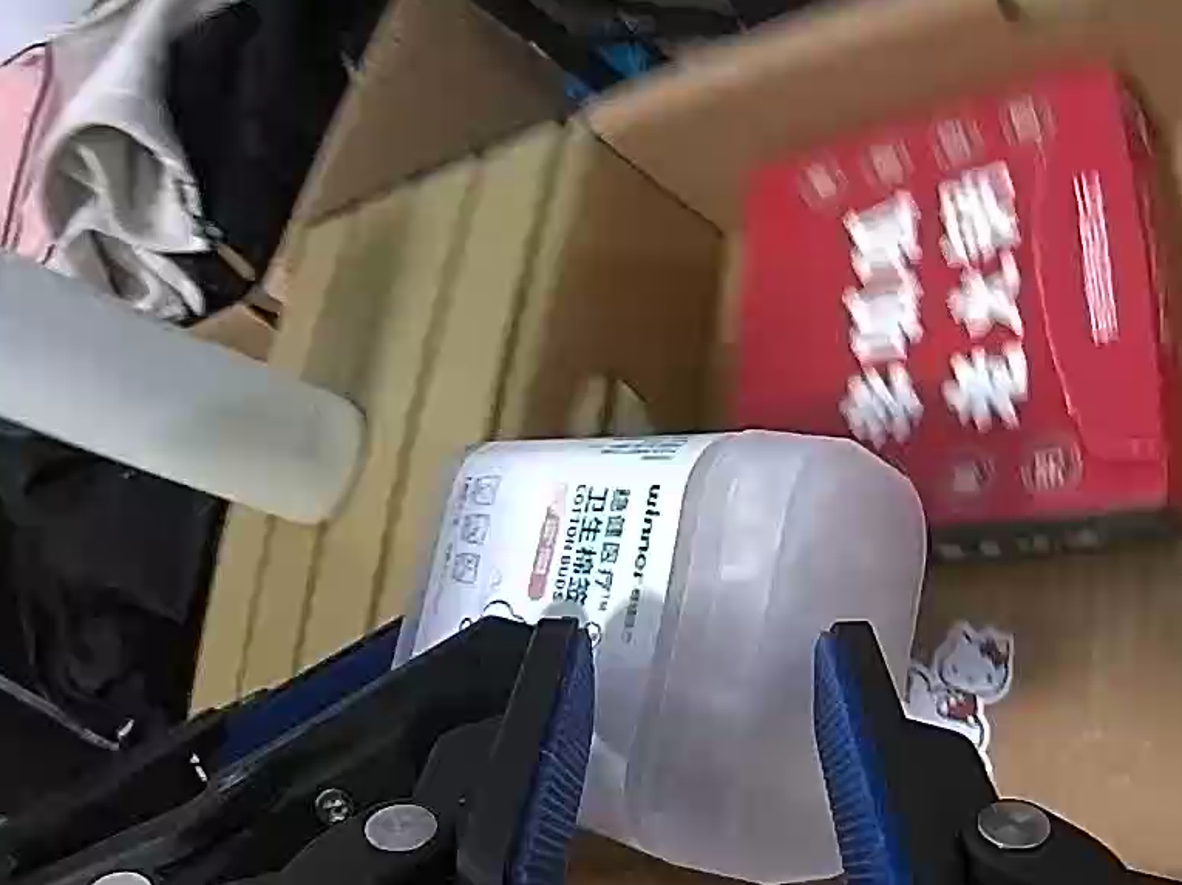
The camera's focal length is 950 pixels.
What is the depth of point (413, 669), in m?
0.12
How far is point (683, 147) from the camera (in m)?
0.26
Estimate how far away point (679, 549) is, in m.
0.12
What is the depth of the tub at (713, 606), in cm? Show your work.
Physical size ≈ 5.6 cm
Edge pixels: (602, 836), (714, 434)
Size in pixels = √((714 − 602)² + (836 − 434)²) = 417 px
Distance from the camera = focal length × physical size / size in pixels = 950 × 5.6 / 417 = 12.8 cm
